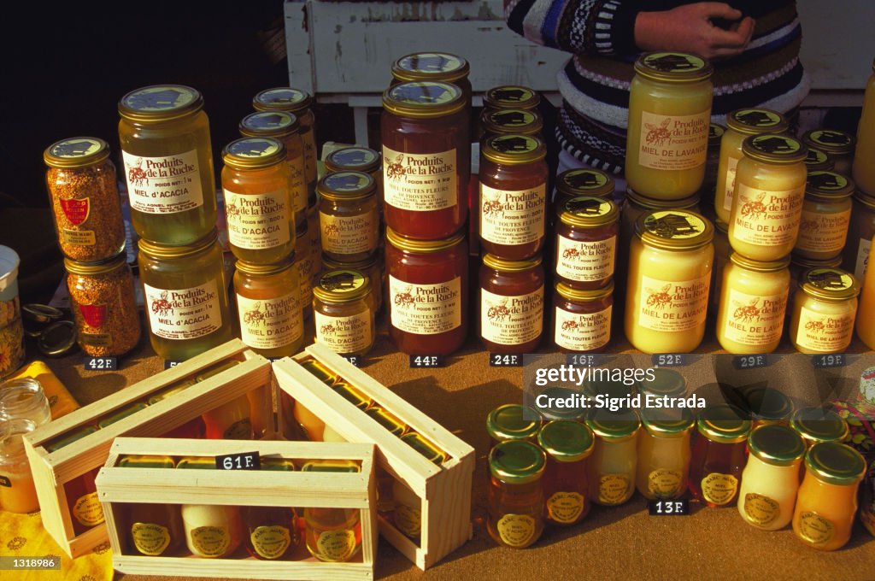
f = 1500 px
What distance is the gold metal jar lid seen at (160, 103) from the camera at? Give it in m. Leave out the unit.
1.35
Work out how far the amber honey jar seen at (513, 195) is from the camera's viewpoint. Give it in m. Leave out the unit.
1.37
How far is it from the green metal jar lid seen at (836, 463) over to the glass honey jar seen at (167, 164)? Give it in m. Leave out the unit.
0.64
